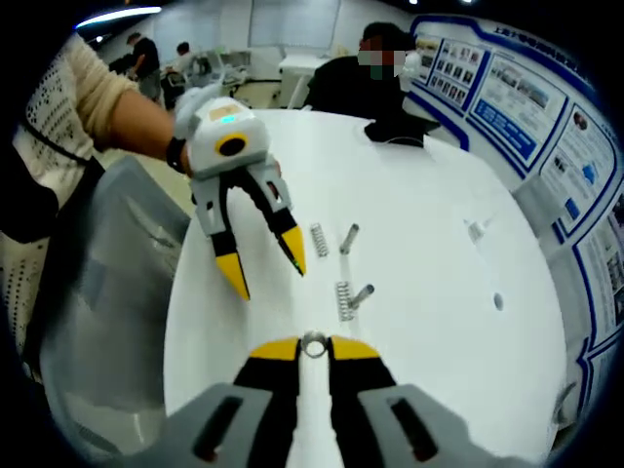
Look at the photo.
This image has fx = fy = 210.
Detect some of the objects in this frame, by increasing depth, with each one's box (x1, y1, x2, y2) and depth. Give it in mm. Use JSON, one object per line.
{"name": "metal spring", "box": [335, 282, 354, 322], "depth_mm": 273}
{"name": "metal spring", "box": [310, 223, 329, 257], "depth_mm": 306}
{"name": "white desk", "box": [164, 110, 566, 467], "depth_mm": 325}

